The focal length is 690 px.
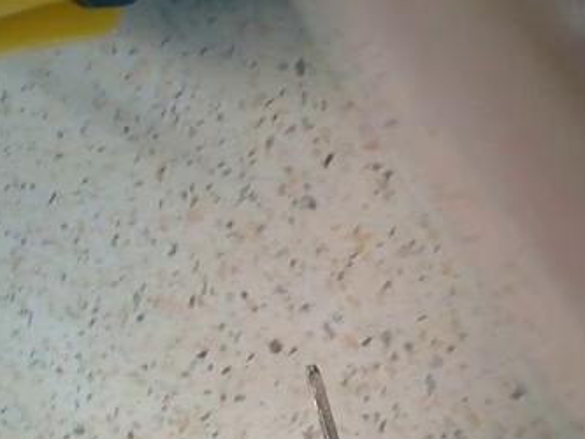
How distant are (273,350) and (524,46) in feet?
0.30

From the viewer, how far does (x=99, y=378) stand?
0.655 ft

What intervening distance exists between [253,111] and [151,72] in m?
0.05

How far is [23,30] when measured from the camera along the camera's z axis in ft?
0.38

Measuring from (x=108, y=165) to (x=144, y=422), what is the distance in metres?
0.08

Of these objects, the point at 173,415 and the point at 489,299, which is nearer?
the point at 489,299

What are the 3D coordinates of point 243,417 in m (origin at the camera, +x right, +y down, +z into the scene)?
(-0.012, 0.049, 0.169)

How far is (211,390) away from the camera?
176mm

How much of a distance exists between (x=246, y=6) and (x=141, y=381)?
0.364ft

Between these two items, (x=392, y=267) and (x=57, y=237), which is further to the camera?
(x=57, y=237)

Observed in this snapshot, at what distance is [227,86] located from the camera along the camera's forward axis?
0.666 feet

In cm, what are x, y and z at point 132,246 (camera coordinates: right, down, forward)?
(-4.6, 0.8, 20.7)

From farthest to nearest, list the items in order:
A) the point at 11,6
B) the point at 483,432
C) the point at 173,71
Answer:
the point at 173,71 > the point at 483,432 > the point at 11,6

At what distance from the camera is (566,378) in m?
0.13

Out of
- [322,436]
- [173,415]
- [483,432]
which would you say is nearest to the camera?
[483,432]

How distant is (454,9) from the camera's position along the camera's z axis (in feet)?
0.54

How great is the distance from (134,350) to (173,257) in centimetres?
2.8

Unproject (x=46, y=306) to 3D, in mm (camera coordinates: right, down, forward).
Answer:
(-76, 28, 221)

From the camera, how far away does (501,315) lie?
0.460 ft

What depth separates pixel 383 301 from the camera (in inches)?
6.15

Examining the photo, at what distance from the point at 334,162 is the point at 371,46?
31 mm

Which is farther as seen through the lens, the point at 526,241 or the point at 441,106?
the point at 441,106

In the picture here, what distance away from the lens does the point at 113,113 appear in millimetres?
228
